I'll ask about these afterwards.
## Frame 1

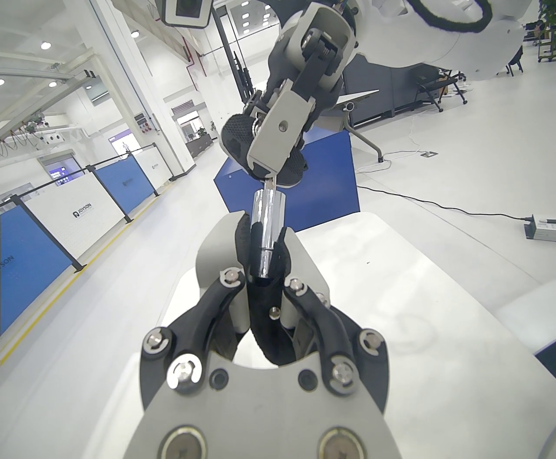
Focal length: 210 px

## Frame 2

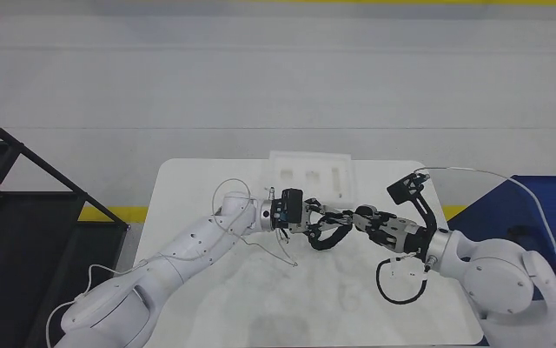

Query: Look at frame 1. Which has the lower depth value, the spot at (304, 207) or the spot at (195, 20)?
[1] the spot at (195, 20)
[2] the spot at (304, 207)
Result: [1]
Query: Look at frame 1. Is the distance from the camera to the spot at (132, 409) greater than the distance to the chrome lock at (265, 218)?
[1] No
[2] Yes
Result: [2]
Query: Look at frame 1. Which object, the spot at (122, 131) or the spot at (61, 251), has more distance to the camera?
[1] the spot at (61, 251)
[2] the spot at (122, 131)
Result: [2]
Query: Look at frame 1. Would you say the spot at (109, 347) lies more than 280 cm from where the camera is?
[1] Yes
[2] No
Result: [2]
